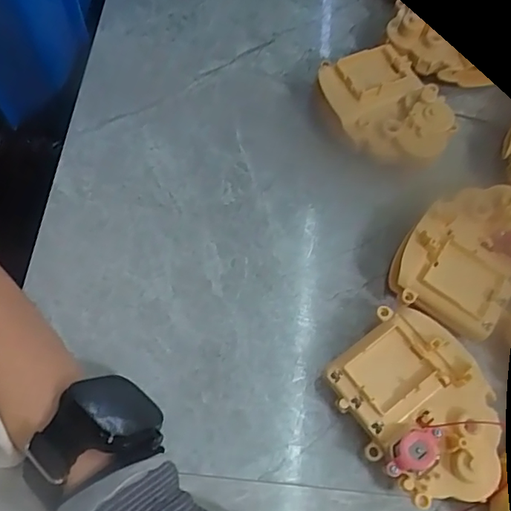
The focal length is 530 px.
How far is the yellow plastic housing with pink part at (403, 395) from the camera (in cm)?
28.8
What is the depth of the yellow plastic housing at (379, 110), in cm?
37.0
